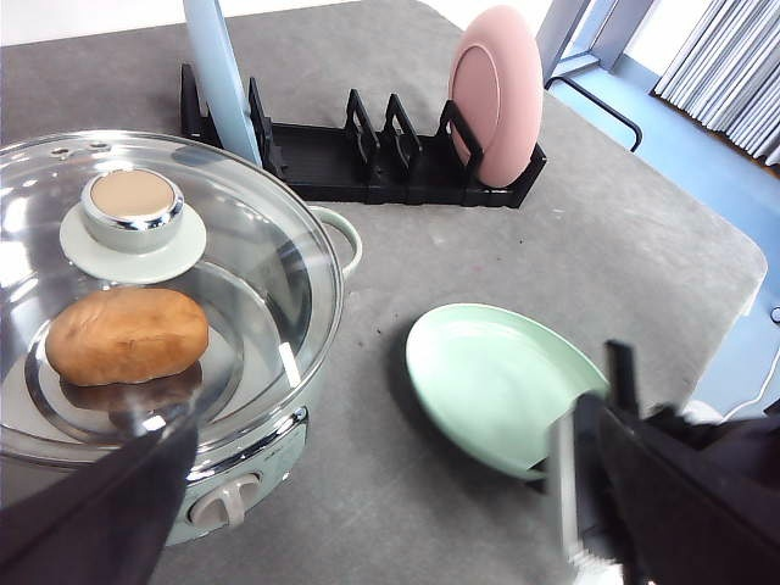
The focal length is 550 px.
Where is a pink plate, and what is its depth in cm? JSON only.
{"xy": [496, 66], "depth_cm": 58.5}
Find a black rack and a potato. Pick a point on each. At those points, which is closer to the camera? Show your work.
Black rack: pixel (350, 163), depth ~ 66.8 cm
Potato: pixel (131, 335), depth ~ 33.8 cm
Compare the depths: 33.8 < 66.8
Closer: potato
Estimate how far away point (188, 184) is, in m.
0.394
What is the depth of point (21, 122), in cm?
56.5
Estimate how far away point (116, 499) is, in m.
0.081
